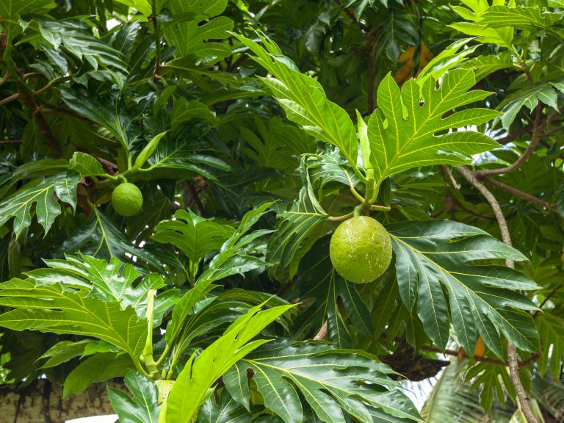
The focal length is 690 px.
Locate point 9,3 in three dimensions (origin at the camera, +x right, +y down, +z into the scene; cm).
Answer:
(-65, -49, 164)

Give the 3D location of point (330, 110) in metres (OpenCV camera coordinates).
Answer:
(0.09, -0.19, 1.27)

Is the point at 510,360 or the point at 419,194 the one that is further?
the point at 419,194

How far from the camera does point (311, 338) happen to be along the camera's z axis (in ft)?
4.94

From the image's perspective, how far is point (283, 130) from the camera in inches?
72.9

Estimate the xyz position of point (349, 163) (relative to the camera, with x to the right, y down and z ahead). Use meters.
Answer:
(0.13, -0.09, 1.36)

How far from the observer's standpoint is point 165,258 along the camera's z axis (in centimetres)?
162

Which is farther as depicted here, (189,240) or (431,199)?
(431,199)

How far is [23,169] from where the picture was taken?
1.62 m

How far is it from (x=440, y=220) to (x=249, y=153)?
86 cm

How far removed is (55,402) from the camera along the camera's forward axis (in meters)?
2.14

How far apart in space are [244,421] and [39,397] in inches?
49.5

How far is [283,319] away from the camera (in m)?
1.52

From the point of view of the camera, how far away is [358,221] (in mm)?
1258

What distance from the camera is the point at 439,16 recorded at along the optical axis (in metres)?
2.42

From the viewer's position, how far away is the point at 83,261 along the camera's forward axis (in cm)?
135

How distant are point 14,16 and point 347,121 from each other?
906mm

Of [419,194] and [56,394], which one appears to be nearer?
[419,194]

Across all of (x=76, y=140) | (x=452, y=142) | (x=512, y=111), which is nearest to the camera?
(x=452, y=142)

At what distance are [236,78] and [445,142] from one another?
0.75m

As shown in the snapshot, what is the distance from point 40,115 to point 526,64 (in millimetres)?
1334

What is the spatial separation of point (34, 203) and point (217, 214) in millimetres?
557

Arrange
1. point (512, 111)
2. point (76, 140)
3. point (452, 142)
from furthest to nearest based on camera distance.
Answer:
point (76, 140)
point (512, 111)
point (452, 142)
